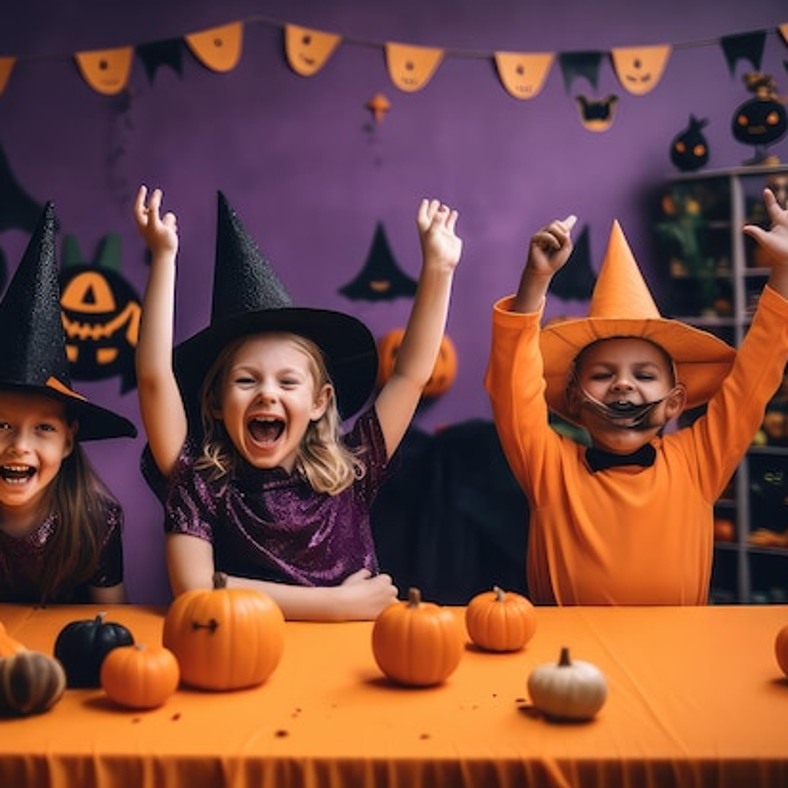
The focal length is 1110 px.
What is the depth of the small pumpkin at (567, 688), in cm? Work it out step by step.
Edge pixels: (526, 685), (607, 685)
Actual span: about 12.6 cm
Span in the image = 607 - 526 = 81 px
Distance from the camera = focal length * actual span / span in the image = 1110 * 12.6 / 81 = 172.7 cm
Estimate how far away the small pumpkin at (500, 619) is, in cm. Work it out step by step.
Edge pixels: (464, 619), (536, 619)
Actual span: about 13.8 cm
Span in the image = 536 - 464 = 72 px
Distance from the camera = focal length * actual span / span in the image = 1110 * 13.8 / 72 = 212.8 cm
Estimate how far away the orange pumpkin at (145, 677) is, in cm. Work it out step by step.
Edge pixels: (100, 676), (180, 676)
Actual span: about 13.0 cm
Span in the image = 180 - 100 = 80 px
Distance from the camera = focal length * actual span / span in the image = 1110 * 13.0 / 80 = 180.4 cm
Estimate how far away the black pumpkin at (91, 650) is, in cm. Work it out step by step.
Edge pixels: (120, 623), (68, 686)
Actual span: about 14.4 cm
Span in the image = sqrt((120 - 68)^2 + (686 - 623)^2) = 82 px
Distance from the camera = focal length * actual span / span in the image = 1110 * 14.4 / 82 = 194.9 cm
